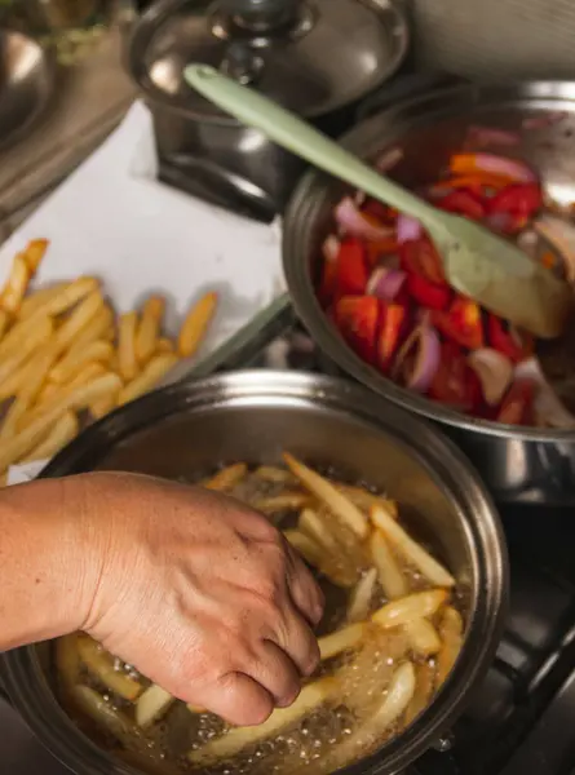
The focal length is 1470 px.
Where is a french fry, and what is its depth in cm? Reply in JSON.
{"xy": [268, 726], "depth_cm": 71.4}
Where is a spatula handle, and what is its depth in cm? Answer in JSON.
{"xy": [300, 140], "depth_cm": 82.8}
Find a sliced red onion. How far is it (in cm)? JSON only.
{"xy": [418, 359], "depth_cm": 84.6}
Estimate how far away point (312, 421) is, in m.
0.818
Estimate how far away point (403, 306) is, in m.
0.872
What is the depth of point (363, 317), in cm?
85.2
